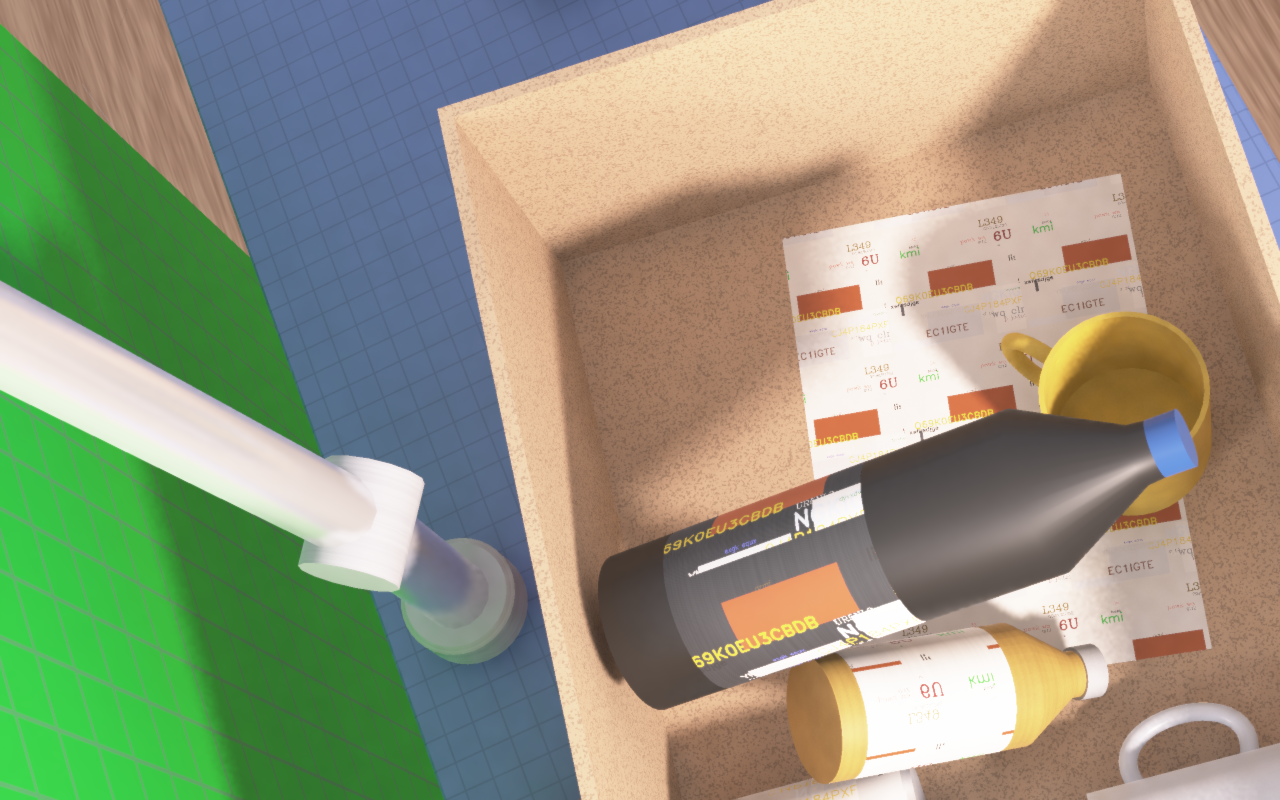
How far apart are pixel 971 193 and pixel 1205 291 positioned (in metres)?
0.155

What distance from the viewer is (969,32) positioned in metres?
1.291

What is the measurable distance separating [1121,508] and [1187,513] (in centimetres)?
20.0

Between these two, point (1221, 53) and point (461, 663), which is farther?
point (1221, 53)

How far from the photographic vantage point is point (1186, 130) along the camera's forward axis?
4.208 feet

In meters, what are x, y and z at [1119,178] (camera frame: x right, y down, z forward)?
(0.291, -0.134, 1.379)

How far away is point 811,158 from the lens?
139.3 centimetres

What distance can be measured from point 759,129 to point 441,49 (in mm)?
285

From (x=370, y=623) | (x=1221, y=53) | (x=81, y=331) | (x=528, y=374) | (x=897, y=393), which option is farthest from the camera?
(x=1221, y=53)

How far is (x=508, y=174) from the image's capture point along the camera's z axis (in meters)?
1.328

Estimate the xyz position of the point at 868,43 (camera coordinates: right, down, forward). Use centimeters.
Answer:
(12.8, -20.0, 127.7)

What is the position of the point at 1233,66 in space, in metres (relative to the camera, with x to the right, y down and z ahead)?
(0.537, -0.302, 2.057)

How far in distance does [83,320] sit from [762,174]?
0.464 m

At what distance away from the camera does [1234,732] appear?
1260 mm

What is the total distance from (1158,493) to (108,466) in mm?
640

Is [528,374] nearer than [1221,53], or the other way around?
[528,374]

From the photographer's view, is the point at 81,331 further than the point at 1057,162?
No

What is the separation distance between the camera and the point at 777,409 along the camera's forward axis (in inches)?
54.56

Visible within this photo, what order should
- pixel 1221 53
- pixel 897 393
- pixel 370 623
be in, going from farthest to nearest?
pixel 1221 53 > pixel 370 623 > pixel 897 393

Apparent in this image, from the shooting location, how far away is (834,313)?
1.396 metres

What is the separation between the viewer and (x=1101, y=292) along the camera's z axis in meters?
1.359

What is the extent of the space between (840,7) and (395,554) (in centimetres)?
38.0

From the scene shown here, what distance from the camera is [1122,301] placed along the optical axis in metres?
1.354
